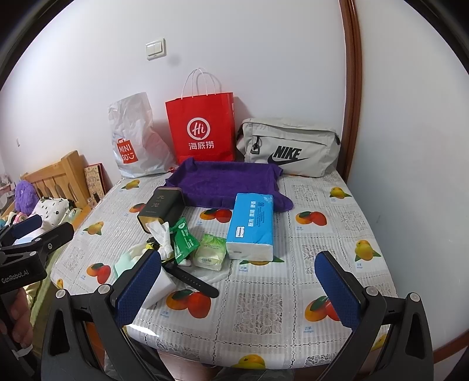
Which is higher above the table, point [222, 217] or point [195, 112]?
point [195, 112]
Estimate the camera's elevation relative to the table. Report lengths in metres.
0.310
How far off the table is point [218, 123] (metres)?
0.173
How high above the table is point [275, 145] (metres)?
0.103
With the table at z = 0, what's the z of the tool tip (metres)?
0.204
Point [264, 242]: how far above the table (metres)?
0.053
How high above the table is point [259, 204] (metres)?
0.060
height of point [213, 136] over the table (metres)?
0.126
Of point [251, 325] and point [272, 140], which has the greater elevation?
point [272, 140]
